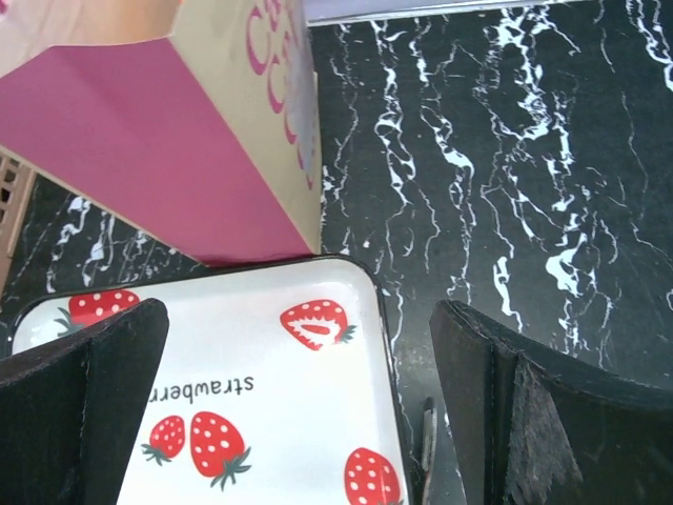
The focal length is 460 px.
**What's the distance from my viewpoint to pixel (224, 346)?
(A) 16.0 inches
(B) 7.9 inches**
(A)

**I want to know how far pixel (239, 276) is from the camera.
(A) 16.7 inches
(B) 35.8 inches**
(A)

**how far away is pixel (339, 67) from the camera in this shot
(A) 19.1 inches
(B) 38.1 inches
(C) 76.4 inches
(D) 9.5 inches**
(A)

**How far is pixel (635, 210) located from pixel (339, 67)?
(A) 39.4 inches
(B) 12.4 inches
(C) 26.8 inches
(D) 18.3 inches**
(B)

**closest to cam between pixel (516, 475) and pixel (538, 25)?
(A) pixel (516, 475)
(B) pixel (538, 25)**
(A)

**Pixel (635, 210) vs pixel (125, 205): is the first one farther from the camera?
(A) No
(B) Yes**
(B)

